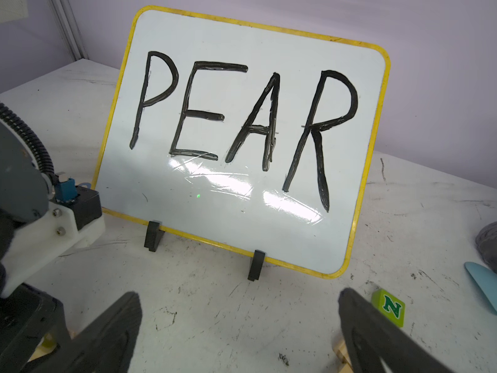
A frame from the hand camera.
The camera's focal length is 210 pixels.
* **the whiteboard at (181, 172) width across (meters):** 0.35
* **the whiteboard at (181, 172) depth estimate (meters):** 0.28
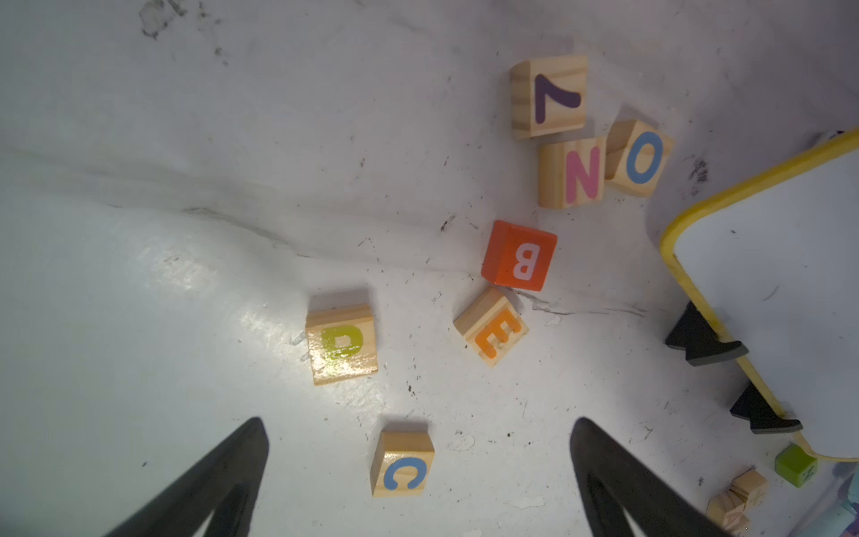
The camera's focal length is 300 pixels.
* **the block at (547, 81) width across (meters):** 0.03
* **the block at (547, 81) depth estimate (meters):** 0.13
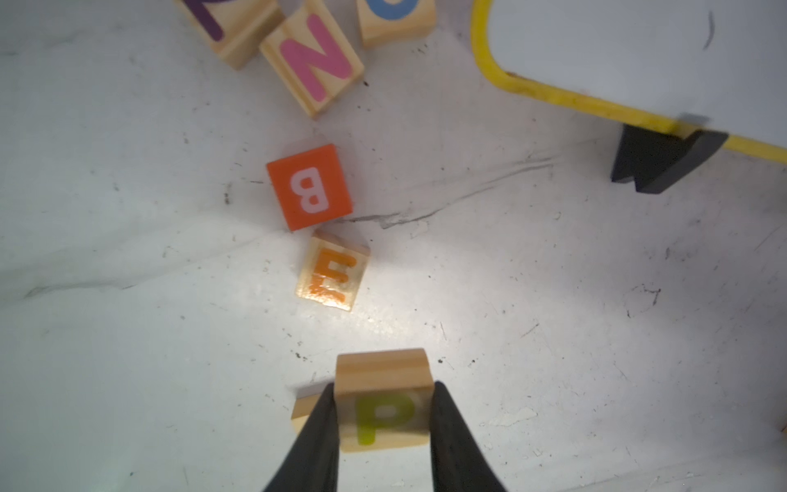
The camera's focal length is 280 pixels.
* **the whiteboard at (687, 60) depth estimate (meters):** 0.10
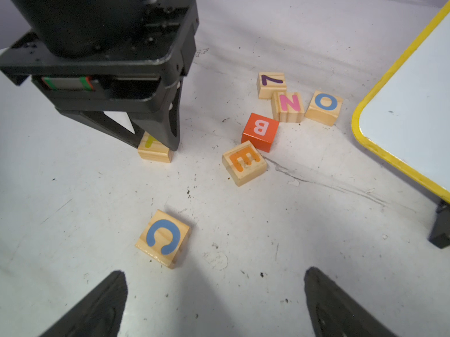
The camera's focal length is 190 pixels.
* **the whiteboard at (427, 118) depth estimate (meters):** 0.15
